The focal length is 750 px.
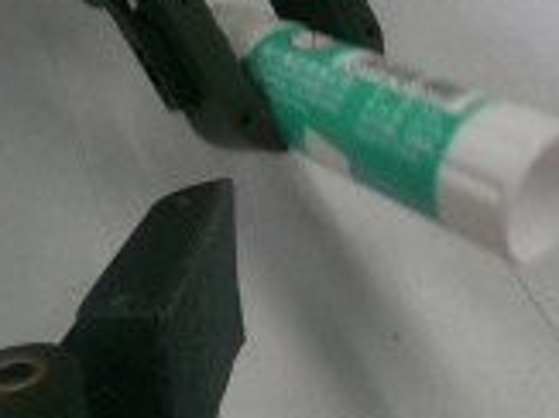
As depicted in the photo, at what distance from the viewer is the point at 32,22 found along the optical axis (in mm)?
252

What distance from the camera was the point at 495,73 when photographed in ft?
0.754

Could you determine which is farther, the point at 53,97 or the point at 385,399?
the point at 53,97

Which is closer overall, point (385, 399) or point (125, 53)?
point (385, 399)

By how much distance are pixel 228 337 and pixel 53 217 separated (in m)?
0.123

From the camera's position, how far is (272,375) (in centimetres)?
17.3

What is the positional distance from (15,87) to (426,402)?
0.505 ft

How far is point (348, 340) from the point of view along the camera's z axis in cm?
17.7

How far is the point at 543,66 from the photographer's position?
23.0 cm

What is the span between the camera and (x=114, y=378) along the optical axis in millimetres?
74

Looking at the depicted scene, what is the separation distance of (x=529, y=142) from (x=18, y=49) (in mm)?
181

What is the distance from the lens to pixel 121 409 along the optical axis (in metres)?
0.075

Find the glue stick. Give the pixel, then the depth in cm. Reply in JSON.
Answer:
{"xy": [402, 128], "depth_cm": 12.9}

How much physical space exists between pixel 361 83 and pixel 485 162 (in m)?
0.031

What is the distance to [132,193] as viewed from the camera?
20.8 cm

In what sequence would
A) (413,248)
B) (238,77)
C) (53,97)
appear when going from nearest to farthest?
(238,77) → (413,248) → (53,97)

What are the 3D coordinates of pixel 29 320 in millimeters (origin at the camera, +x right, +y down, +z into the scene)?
(-59, 27, 186)

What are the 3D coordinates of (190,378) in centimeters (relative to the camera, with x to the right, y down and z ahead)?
(-0.9, 1.8, 7.9)
